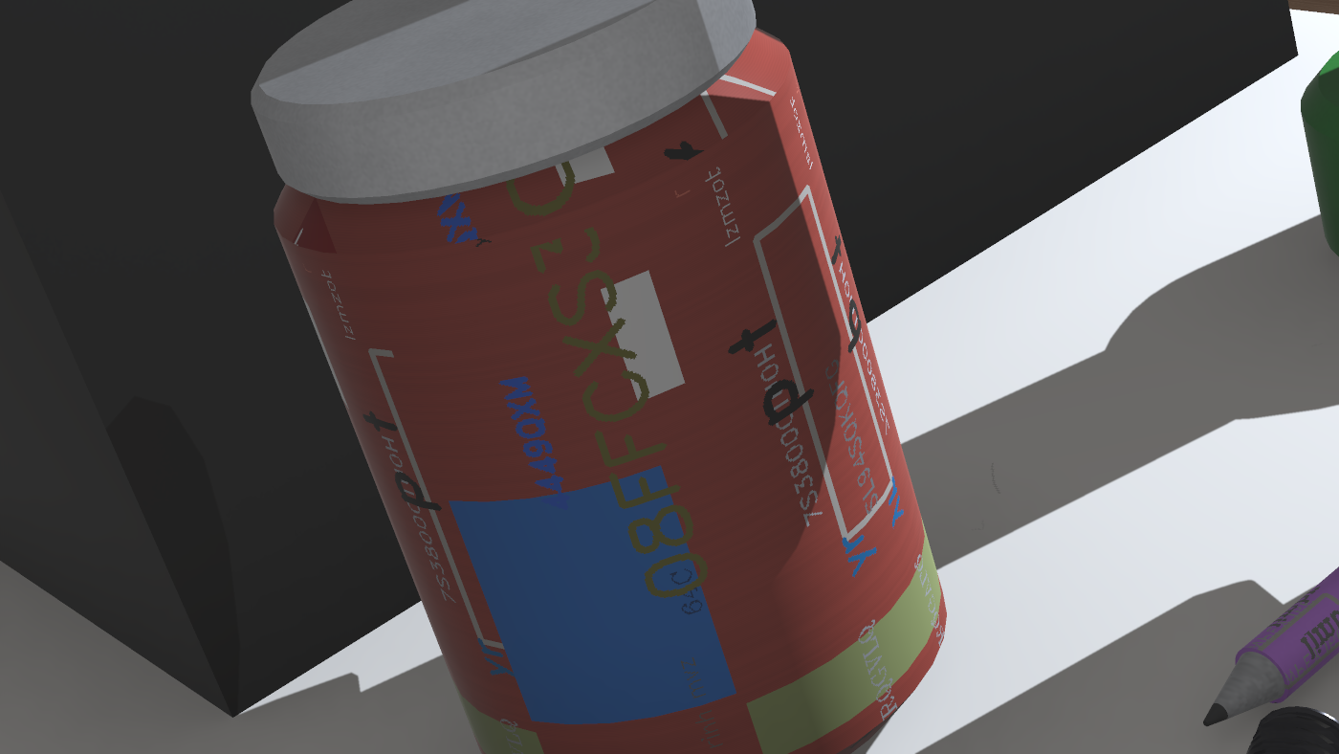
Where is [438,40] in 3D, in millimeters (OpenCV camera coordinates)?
(-32, -47, 333)

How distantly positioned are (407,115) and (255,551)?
13.9 cm

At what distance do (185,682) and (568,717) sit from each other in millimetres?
122

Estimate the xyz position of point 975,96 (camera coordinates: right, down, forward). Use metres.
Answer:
(0.065, -0.060, 0.510)

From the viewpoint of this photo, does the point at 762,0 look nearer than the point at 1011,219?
Yes

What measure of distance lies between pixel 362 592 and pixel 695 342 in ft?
0.455

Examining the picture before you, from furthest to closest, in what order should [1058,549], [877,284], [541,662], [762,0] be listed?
[877,284]
[762,0]
[1058,549]
[541,662]

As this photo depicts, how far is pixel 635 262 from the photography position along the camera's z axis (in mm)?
320

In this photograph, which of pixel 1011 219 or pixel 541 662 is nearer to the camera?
pixel 541 662

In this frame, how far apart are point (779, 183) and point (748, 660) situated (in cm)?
6.9

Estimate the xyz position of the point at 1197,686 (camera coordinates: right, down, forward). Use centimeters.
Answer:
(7.9, 4.6, 35.6)

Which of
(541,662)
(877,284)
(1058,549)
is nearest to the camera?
(541,662)

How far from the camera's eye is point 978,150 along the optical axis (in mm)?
514

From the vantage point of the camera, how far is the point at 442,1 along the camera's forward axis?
352 millimetres

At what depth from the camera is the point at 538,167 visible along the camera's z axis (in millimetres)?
317

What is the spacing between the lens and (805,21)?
18.89 inches

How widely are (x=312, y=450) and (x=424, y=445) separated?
0.099 m

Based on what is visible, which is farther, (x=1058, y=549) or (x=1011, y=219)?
(x=1011, y=219)

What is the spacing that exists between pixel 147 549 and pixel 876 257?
0.548ft

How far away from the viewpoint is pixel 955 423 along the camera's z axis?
45.2 cm

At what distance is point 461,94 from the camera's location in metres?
0.312

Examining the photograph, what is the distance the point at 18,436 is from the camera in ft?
1.505

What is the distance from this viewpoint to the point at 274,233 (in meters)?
0.419
